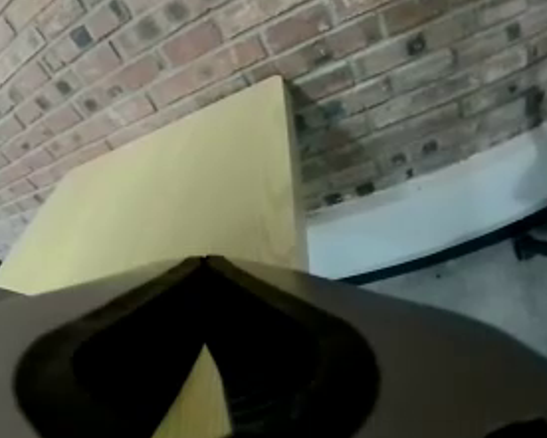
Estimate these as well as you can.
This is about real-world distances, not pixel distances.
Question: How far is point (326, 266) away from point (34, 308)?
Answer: 36.4 inches

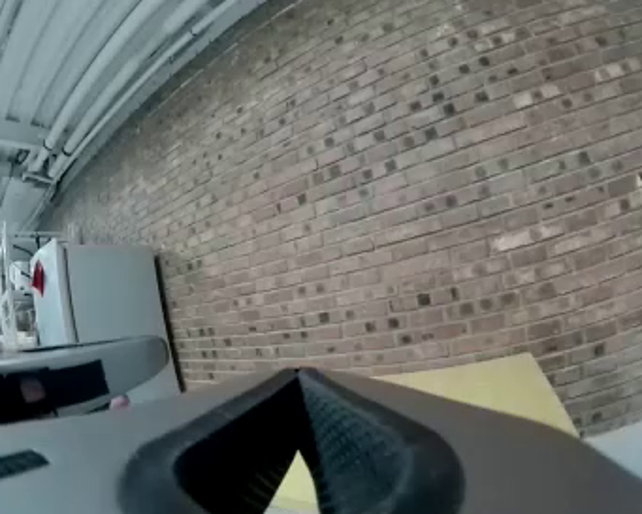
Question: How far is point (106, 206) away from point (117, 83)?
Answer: 39.2 inches

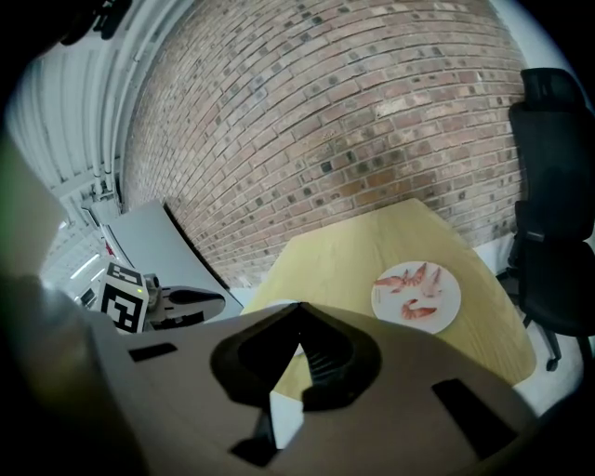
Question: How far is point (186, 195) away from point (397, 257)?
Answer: 50.1 inches

